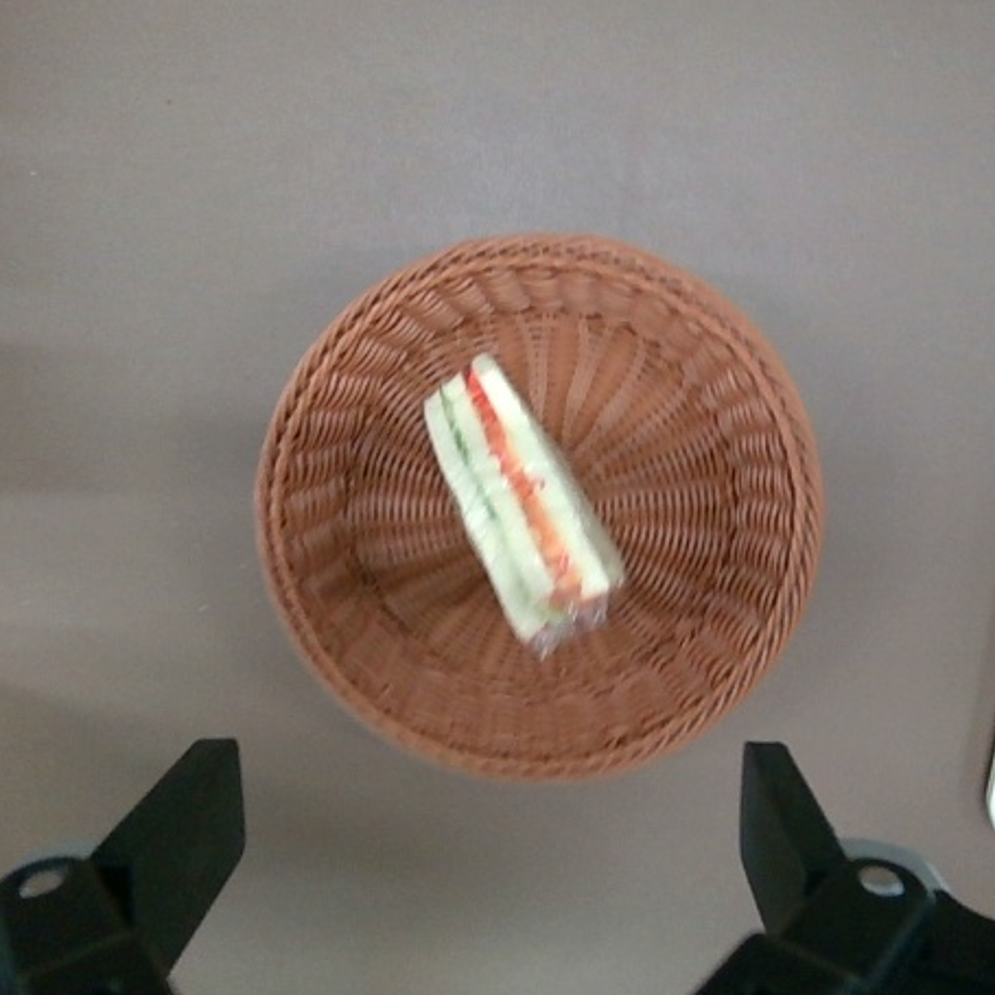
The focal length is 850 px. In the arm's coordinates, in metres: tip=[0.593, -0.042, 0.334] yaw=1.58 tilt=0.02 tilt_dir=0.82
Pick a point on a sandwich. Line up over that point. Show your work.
Sandwich: pixel (517, 506)
Spot straight below the gripper: (523, 504)
Error right in the picture ≈ -0.003 m
Error up in the picture ≈ -0.002 m
Picture right, in the arm's axes = (cos(yaw), sin(yaw)) = (cos(1.58), sin(1.58)) = (-0.009, 1.000)
Picture up, in the arm's axes = (-sin(yaw), cos(yaw)) = (-1.000, -0.009)
Move = error right × picture right + error up × picture up = -0.003 × (-0.009, 1.000) + (-0.002) × (-1.000, -0.009) = (0.002, -0.003) m
Target = tip + move = (0.593, -0.042) + (0.002, -0.003) = (0.595, -0.045) m
Length of the move = √(0.002² + (-0.003)²) = 0.004 m
Lined up already (within 0.02 m)? 0.004 < 0.02, so yes
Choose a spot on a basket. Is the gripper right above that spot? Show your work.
Basket: pixel (731, 604)
Spot straight below the gripper: (523, 504)
Error right in the picture ≈ 0.113 m
Error up in the picture ≈ -0.075 m
Picture right, in the arm's axes = (cos(yaw), sin(yaw)) = (cos(1.58), sin(1.58)) = (-0.009, 1.000)
Picture up, in the arm's axes = (-sin(yaw), cos(yaw)) = (-1.000, -0.009)
Move = error right × picture right + error up × picture up = 0.113 × (-0.009, 1.000) + (-0.075) × (-1.000, -0.009) = (0.074, 0.114) m
Target = tip + move = (0.593, -0.042) + (0.074, 0.114) = (0.667, 0.072) m
Length of the move = √(0.074² + 0.114²) = 0.136 m
Lined up (within 0.02 m)? 0.136 ≥ 0.02, so no
